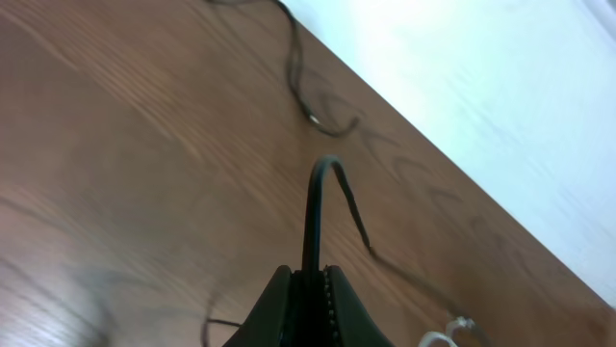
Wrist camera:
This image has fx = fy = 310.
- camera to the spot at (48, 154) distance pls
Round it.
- 42 cm
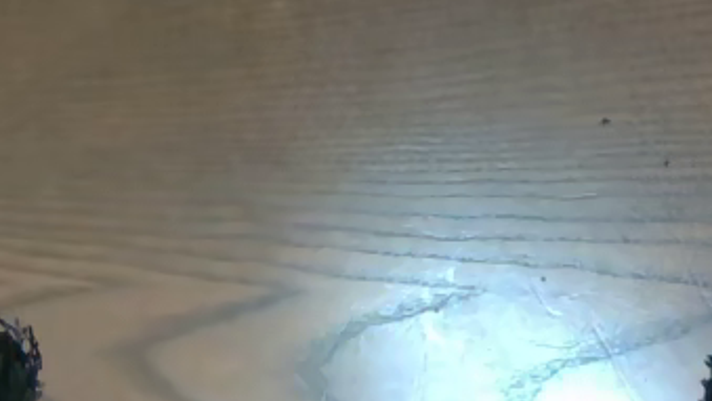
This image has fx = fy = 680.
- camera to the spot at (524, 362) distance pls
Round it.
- 29 cm
